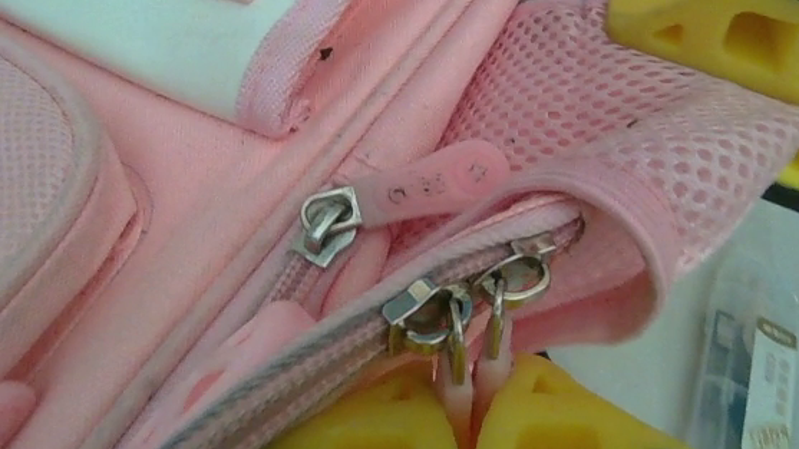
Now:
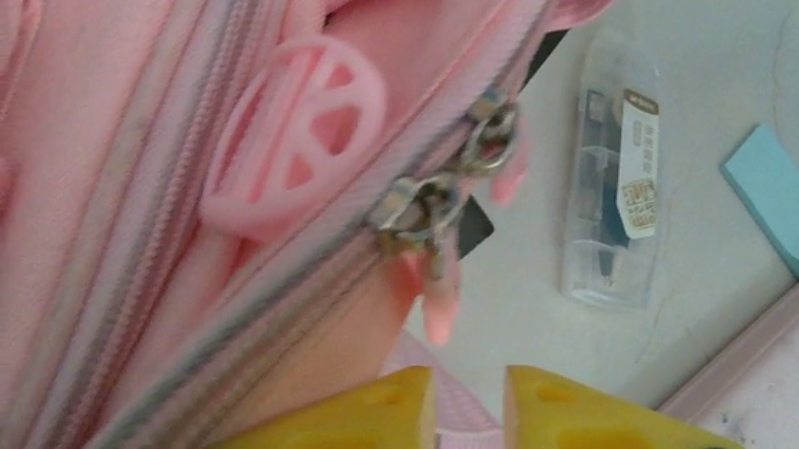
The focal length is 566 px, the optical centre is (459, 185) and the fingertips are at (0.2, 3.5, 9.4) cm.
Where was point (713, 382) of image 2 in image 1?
out of view
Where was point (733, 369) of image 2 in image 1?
out of view
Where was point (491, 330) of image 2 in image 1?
out of view
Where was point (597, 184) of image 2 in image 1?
[720, 417]
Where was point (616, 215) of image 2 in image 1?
out of view
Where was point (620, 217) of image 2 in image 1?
out of view
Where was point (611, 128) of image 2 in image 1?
[740, 357]
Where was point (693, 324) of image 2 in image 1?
out of view
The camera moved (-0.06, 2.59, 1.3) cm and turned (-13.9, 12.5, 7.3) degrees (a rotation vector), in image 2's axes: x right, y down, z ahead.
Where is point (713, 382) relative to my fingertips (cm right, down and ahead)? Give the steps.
In image 1: out of view, so can't triangulate
Depth by eye ≈ 24.2 cm
Right of the camera ≈ 11.0 cm
Down from the camera ≈ 8.5 cm
From the fingertips = (right, down, depth) - fingertips = (11.0, 8.5, 24.2) - (0.2, 3.5, 9.4) = (10.8, 5.0, 14.8) cm
Is that point where the fingertips would close? no
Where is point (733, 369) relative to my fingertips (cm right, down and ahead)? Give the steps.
In image 1: out of view, so can't triangulate
Depth by eye ≈ 24.6 cm
Right of the camera = (x - centre x) × depth / focal length = (733 - 459) × 24.6 / 566 = 11.9 cm
Down from the camera = (y - centre y) × depth / focal length = (369 - 185) × 24.6 / 566 = 8.0 cm
From the fingertips = (right, down, depth) - fingertips = (11.9, 8.0, 24.6) - (0.2, 3.5, 9.4) = (11.7, 4.5, 15.2) cm
Is that point where the fingertips would close? no
